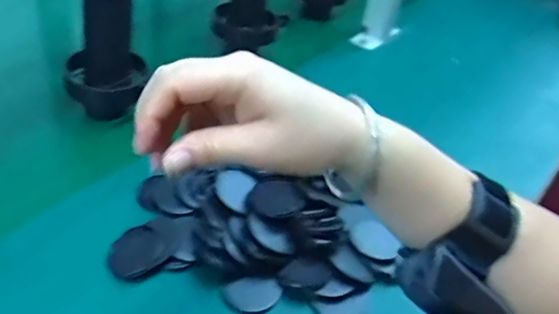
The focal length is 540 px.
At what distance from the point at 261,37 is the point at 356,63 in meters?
0.328

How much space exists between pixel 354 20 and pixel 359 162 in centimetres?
69.3

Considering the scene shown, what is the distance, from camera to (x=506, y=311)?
336 millimetres

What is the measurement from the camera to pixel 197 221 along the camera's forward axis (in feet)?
1.621

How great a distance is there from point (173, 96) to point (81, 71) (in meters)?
0.383

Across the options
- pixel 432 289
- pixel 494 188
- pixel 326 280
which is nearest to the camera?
pixel 432 289

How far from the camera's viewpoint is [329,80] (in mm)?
1100

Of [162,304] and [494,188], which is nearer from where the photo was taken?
[494,188]

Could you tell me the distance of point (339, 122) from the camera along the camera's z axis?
0.985 feet

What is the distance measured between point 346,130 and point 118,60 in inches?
15.78

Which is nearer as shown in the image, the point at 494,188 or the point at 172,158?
the point at 172,158

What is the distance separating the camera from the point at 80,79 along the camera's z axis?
1.994ft

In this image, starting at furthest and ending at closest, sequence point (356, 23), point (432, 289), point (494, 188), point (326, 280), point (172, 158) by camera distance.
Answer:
point (356, 23) → point (326, 280) → point (494, 188) → point (432, 289) → point (172, 158)

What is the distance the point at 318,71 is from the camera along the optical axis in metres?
1.072

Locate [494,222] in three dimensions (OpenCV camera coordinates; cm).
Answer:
(12.5, 3.8, 32.7)

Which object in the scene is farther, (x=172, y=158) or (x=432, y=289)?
(x=432, y=289)

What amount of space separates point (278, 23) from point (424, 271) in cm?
58.2

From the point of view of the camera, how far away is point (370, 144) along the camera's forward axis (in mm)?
302

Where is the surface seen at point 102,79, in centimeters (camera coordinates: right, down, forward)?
(-20.6, -9.1, 61.5)

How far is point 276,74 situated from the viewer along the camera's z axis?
0.290 metres

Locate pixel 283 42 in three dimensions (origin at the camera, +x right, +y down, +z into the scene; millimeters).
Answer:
(7, -217, 1019)

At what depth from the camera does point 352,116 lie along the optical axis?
0.306 m

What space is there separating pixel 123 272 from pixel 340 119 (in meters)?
0.266
